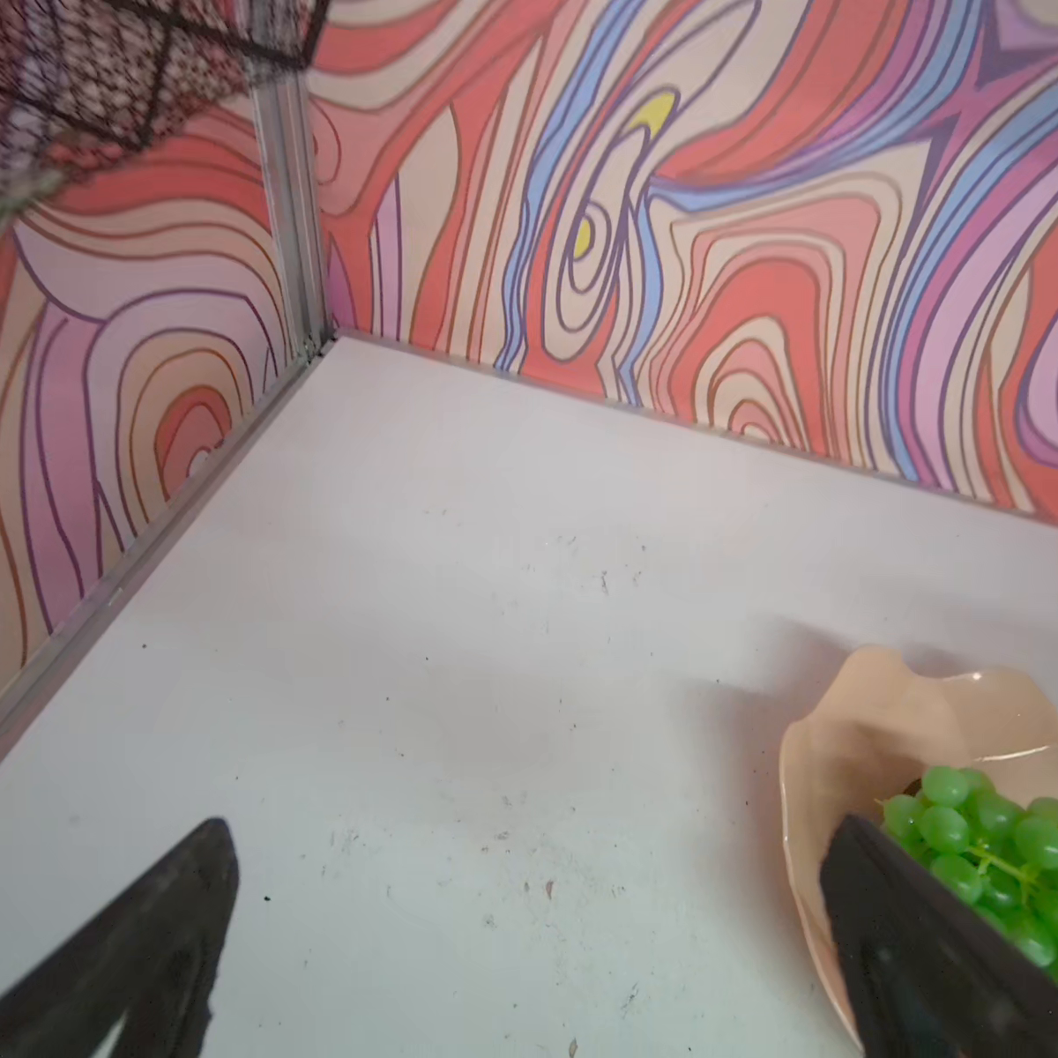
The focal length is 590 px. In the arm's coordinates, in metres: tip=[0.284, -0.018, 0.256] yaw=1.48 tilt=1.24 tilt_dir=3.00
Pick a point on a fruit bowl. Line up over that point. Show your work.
Fruit bowl: pixel (893, 721)
Where the gripper would land: (434, 1046)
Offset right in the picture ≈ 0.268 m
Offset up in the picture ≈ 0.143 m
Picture right, in the arm's axes = (cos(yaw), sin(yaw)) = (cos(1.48), sin(1.48)) = (0.091, 0.996)
Picture up, in the arm's axes = (-sin(yaw), cos(yaw)) = (-0.996, 0.091)
Move = offset right × picture right + offset up × picture up = 0.268 × (0.091, 0.996) + 0.143 × (-0.996, 0.091) = (-0.118, 0.280) m
Goal = tip + move = (0.284, -0.018) + (-0.118, 0.280) = (0.166, 0.262) m
Length of the move = √((-0.118)² + 0.280²) = 0.304 m
Already lined up (within 0.02 m)? 0.304 ≥ 0.02, so no
